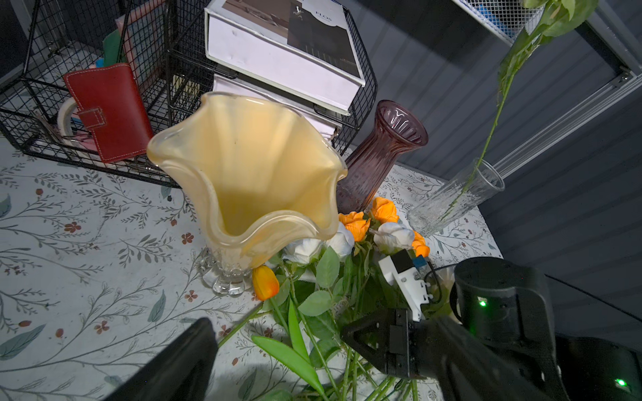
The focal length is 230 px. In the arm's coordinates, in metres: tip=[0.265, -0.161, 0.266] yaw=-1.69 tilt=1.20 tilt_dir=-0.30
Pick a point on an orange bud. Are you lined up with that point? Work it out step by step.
Orange bud: pixel (264, 279)
Where the gripper would land if lowered straight down: (235, 375)
Error right in the image ≈ 0.010 m
Error up in the image ≈ 0.100 m
Image right, in the arm's axes = (cos(yaw), sin(yaw)) = (cos(-1.69), sin(-1.69)) = (-0.119, -0.993)
Image up, in the arm's axes = (-sin(yaw), cos(yaw)) = (0.993, -0.119)
Move = error right · image right + error up · image up = 0.010 · (-0.119, -0.993) + 0.100 · (0.993, -0.119) = (0.098, -0.022) m
New position = tip + move = (0.265, -0.161) + (0.098, -0.022) = (0.363, -0.183) m
Length of the move = √(0.098² + (-0.022)²) = 0.100 m
Lined up (within 0.02 m)? 0.100 ≥ 0.02, so no
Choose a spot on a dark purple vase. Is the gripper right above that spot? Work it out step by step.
Dark purple vase: pixel (398, 135)
Where the gripper would land if lowered straight down: (235, 375)
Error right in the image ≈ 0.139 m
Error up in the image ≈ 0.252 m
Image right, in the arm's axes = (cos(yaw), sin(yaw)) = (cos(-1.69), sin(-1.69)) = (-0.119, -0.993)
Image up, in the arm's axes = (-sin(yaw), cos(yaw)) = (0.993, -0.119)
Move = error right · image right + error up · image up = 0.139 · (-0.119, -0.993) + 0.252 · (0.993, -0.119) = (0.234, -0.168) m
New position = tip + move = (0.265, -0.161) + (0.234, -0.168) = (0.499, -0.329) m
Length of the move = √(0.234² + (-0.168)²) = 0.288 m
Lined up (within 0.02 m)? 0.288 ≥ 0.02, so no
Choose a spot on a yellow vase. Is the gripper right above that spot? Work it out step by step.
Yellow vase: pixel (257, 170)
Where the gripper would land if lowered straight down: (235, 375)
Error right in the image ≈ -0.036 m, after correcting for the viewing angle (in raw pixels, the point is right of the landing spot)
Error up in the image ≈ 0.161 m
Image right, in the arm's axes = (cos(yaw), sin(yaw)) = (cos(-1.69), sin(-1.69)) = (-0.119, -0.993)
Image up, in the arm's axes = (-sin(yaw), cos(yaw)) = (0.993, -0.119)
Move = error right · image right + error up · image up = -0.036 · (-0.119, -0.993) + 0.161 · (0.993, -0.119) = (0.164, 0.017) m
New position = tip + move = (0.265, -0.161) + (0.164, 0.017) = (0.429, -0.144) m
Length of the move = √(0.164² + 0.017²) = 0.165 m
Lined up (within 0.02 m)? 0.165 ≥ 0.02, so no
